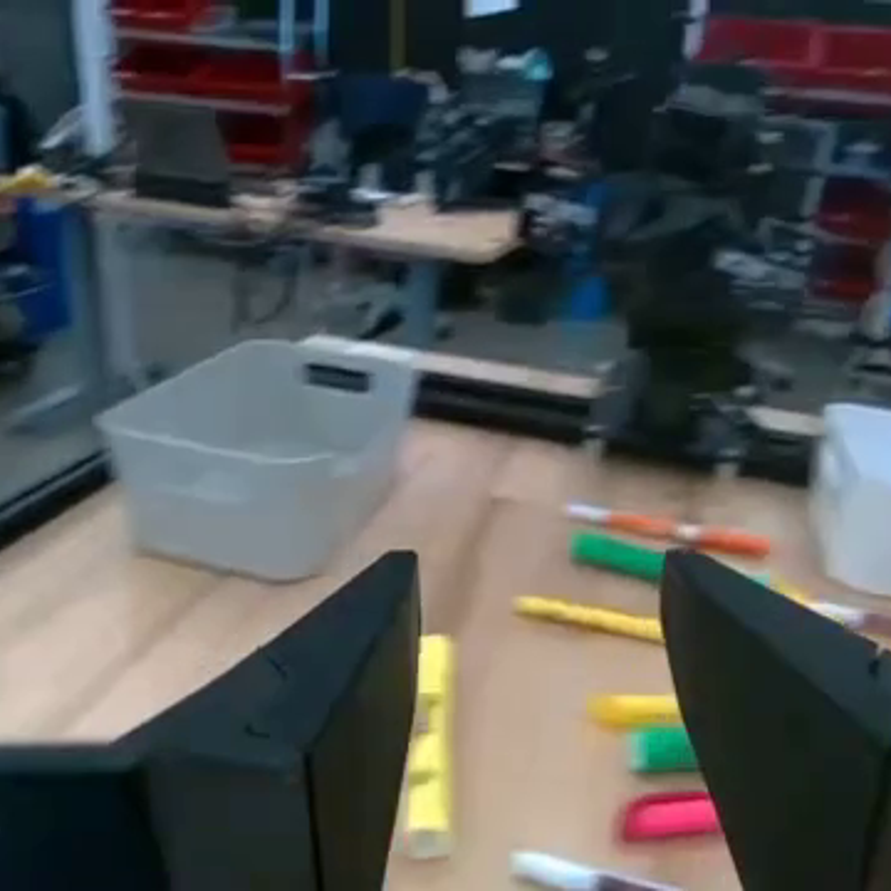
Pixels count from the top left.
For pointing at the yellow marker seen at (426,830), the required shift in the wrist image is down.
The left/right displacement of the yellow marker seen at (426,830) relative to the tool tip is 3 centimetres to the left.
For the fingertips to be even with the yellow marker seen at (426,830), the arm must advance 14 centimetres.
